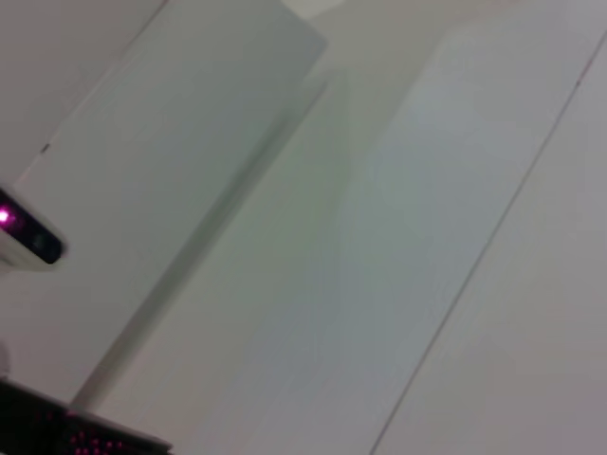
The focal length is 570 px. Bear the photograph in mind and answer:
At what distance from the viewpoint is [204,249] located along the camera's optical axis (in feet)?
3.69

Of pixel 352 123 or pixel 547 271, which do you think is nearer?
pixel 547 271

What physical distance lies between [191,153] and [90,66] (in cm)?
25.1

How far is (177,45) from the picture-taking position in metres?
1.21

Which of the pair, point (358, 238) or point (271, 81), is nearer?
point (358, 238)

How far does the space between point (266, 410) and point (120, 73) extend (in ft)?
2.49

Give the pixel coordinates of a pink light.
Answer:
(4, 216)

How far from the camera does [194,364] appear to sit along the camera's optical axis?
902 millimetres

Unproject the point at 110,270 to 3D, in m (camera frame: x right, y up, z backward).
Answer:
(-0.368, -0.076, -1.067)

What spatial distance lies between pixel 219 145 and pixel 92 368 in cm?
50.0

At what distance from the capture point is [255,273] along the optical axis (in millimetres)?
936

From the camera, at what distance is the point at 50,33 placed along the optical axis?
1.11 metres

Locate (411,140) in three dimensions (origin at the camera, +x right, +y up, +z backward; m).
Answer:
(0.150, 0.132, -0.852)

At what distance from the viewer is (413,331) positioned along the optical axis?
0.64 meters

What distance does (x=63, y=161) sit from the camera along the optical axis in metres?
1.07

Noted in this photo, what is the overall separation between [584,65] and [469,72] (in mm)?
191

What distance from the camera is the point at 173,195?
114.6cm

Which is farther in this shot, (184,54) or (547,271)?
(184,54)
